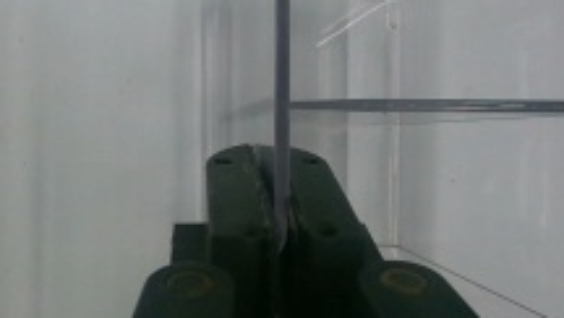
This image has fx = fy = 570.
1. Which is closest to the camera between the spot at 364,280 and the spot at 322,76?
Of the spot at 364,280 and the spot at 322,76, the camera is closer to the spot at 364,280.
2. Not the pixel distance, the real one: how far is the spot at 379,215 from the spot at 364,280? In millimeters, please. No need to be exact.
The distance separating the spot at 379,215 and the spot at 364,280 is roughly 139mm.
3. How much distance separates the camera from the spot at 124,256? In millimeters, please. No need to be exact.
The camera sees the spot at 124,256 at a depth of 175mm.
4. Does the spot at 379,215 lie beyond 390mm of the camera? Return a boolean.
false
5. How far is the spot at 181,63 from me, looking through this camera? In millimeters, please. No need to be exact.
The distance between the lens and the spot at 181,63 is 180mm.
